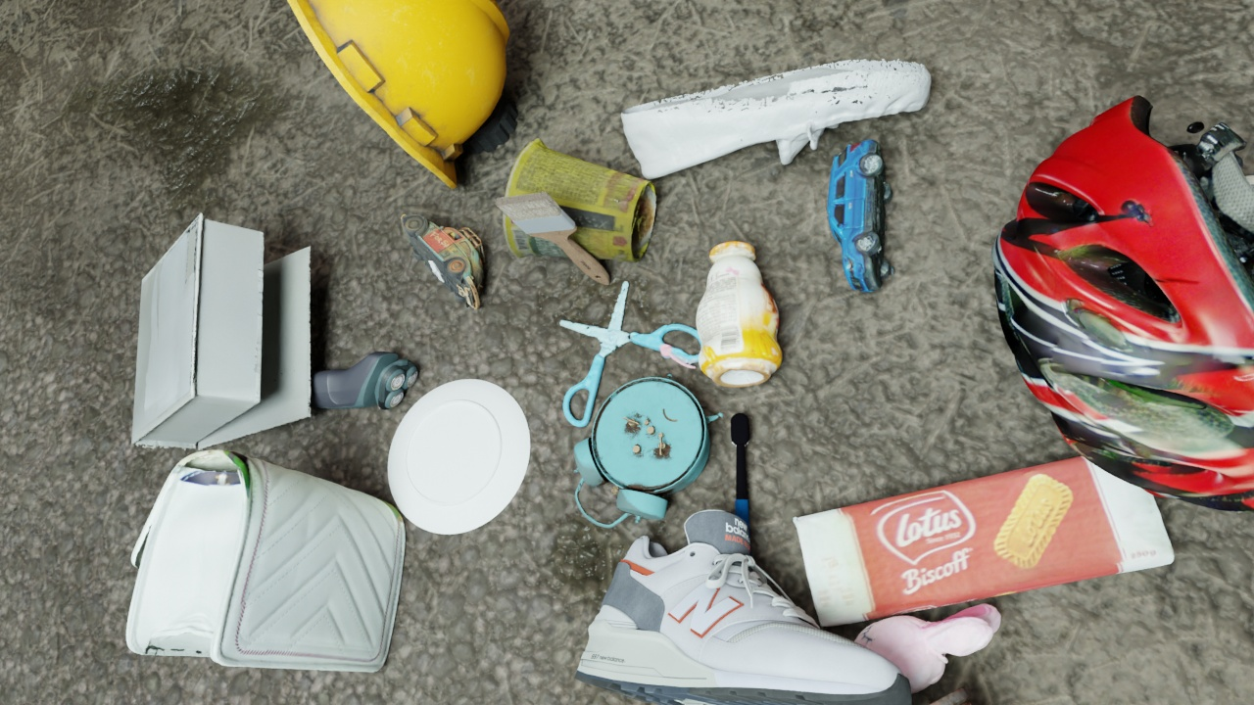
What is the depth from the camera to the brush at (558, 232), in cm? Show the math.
Edge pixels: (497, 198), (609, 283)
Actual span across the line of sight ≈ 11.2 cm
Apparent span = sqrt((609 - 497)^2 + (283 - 198)^2) = 141 px
Focal length ≈ 900 px
Distance from the camera = focal length * actual span / apparent span = 900 * 11.2 / 141 = 71.5 cm
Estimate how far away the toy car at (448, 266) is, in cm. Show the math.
Edge pixels: (400, 220), (480, 301)
Actual span across the line of sight ≈ 10.2 cm
Apparent span = sqrt((480 - 400)^2 + (301 - 220)^2) = 114 px
Distance from the camera = focal length * actual span / apparent span = 900 * 10.2 / 114 = 80.5 cm
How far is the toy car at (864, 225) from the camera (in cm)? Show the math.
Edge pixels: (862, 140), (864, 292)
Actual span across the line of sight ≈ 11.7 cm
Apparent span = sqrt((864 - 862)^2 + (292 - 140)^2) = 152 px
Distance from the camera = focal length * actual span / apparent span = 900 * 11.7 / 152 = 69.3 cm
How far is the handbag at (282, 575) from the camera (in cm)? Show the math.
Edge pixels: (130, 559), (404, 559)
Actual span across the line of sight ≈ 20.3 cm
Apparent span = 404 - 130 = 274 px
Distance from the camera = focal length * actual span / apparent span = 900 * 20.3 / 274 = 66.7 cm
